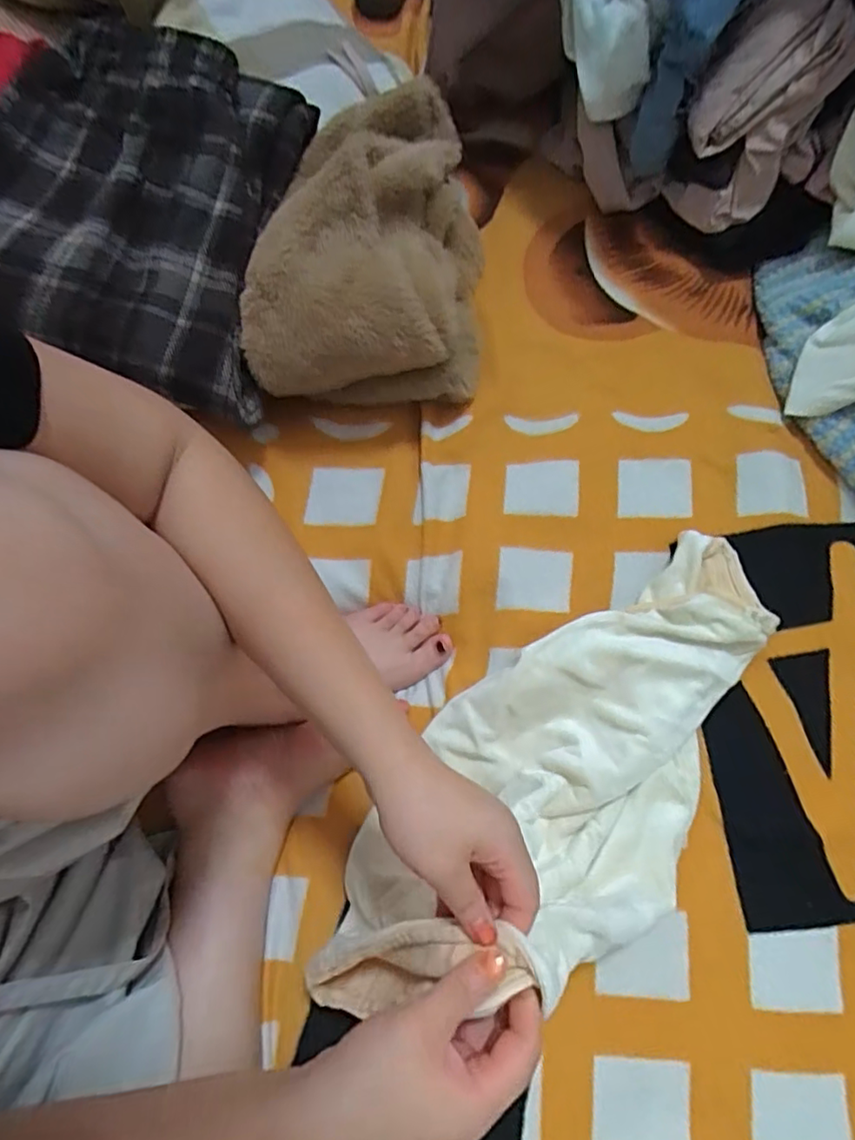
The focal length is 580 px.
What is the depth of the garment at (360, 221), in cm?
53.6
